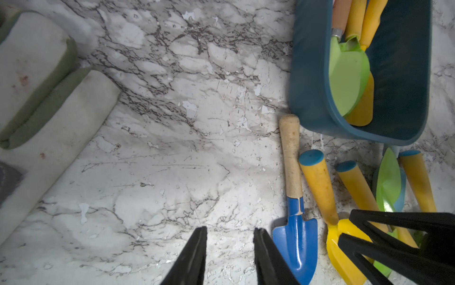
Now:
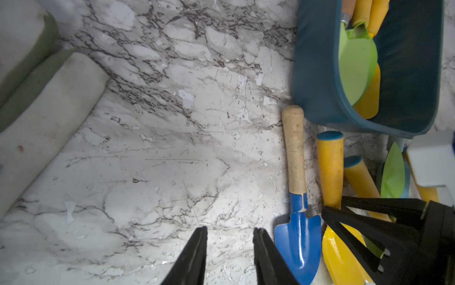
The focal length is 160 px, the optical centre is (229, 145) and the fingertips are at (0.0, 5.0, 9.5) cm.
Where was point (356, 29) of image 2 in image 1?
[349, 42]
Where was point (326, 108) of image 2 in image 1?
[320, 118]
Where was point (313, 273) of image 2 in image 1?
[310, 275]
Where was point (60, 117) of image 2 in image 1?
[77, 127]
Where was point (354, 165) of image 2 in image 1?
[350, 170]
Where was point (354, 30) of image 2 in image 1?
[347, 44]
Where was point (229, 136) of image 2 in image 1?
[230, 143]
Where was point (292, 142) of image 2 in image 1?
[289, 149]
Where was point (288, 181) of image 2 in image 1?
[285, 185]
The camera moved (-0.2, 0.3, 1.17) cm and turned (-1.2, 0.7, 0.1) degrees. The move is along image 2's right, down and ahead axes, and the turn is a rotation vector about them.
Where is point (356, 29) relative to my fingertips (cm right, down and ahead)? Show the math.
Same point in image 1: (349, 42)
Lens distortion: small
Corrected for the turn = (349, 42) rotated by (1.2, -0.7, -0.1) degrees = (347, 38)
Parallax in x = 347 - 356 = -9 px, too small to triangulate
Estimated depth ≈ 19.1 cm
Right of the camera ≈ 15.2 cm
Down from the camera ≈ -13.0 cm
Offset = (right, down, depth) - fingertips = (15.2, -13.0, 19.1) - (0.0, 5.0, 9.5) = (15.2, -18.0, 9.6) cm
Between the fingers? no
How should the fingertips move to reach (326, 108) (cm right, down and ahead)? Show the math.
Same point in image 1: (320, 118)
Lens distortion: small
Corrected for the turn = (320, 118) rotated by (1.2, -0.7, -0.1) degrees = (318, 115)
Parallax in x = 318 - 326 = -8 px, too small to triangulate
Estimated depth ≈ 15.1 cm
Right of the camera ≈ 9.2 cm
Down from the camera ≈ -3.2 cm
Offset = (right, down, depth) - fingertips = (9.2, -3.2, 15.1) - (0.0, 5.0, 9.5) = (9.2, -8.2, 5.6) cm
Between the fingers? no
